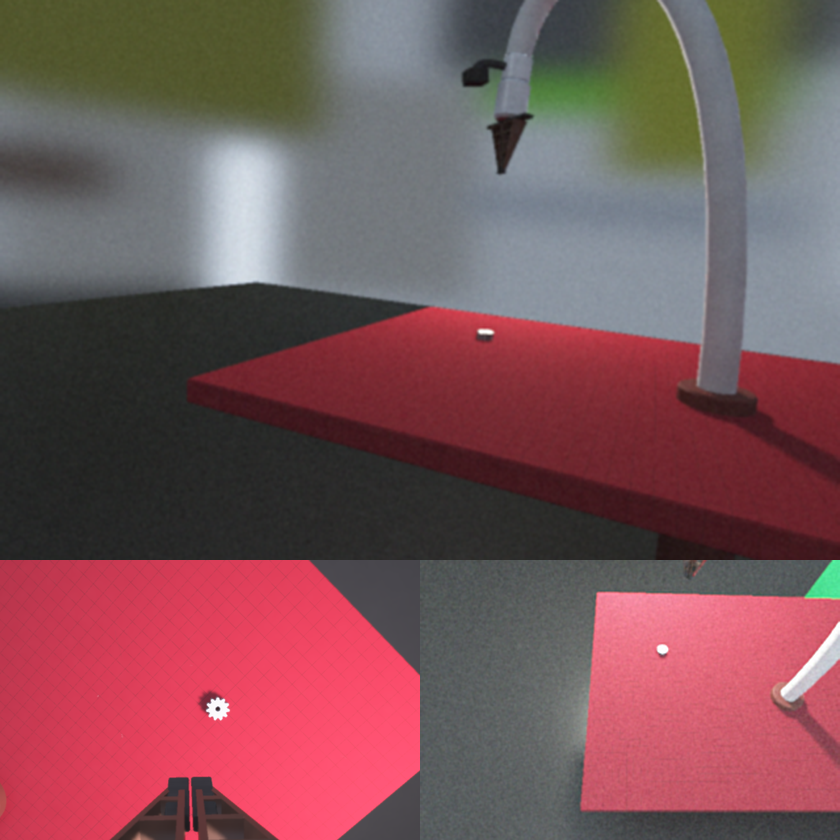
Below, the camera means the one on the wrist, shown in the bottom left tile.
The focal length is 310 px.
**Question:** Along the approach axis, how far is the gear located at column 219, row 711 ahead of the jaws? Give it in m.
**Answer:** Around 0.280 metres.

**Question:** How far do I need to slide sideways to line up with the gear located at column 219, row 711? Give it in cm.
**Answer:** 4.6 centimetres to the right.

